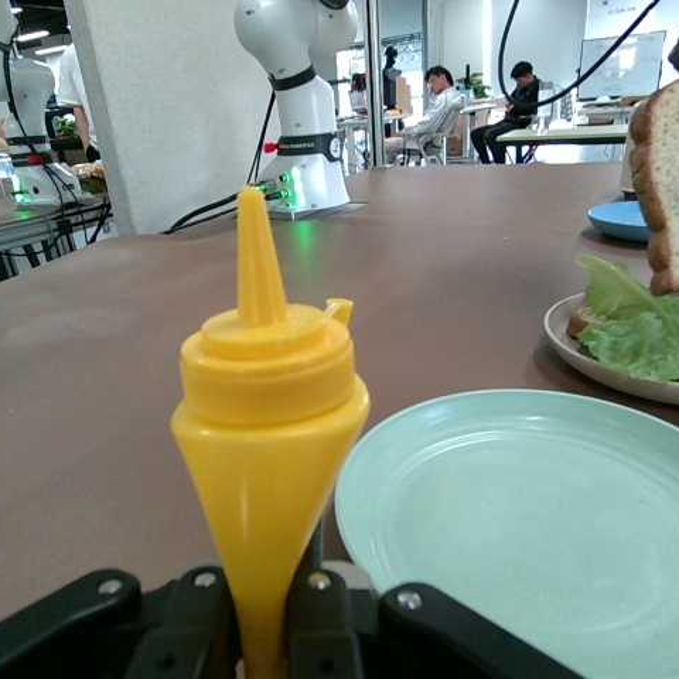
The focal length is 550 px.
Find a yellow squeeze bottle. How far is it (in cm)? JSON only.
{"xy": [270, 416], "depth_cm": 11.4}
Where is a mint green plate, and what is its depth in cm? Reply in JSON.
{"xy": [575, 517], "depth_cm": 27.3}
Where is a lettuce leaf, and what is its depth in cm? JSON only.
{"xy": [651, 338], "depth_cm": 37.4}
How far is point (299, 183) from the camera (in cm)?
106.7
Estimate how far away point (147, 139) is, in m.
1.14
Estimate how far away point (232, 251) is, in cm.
87.2
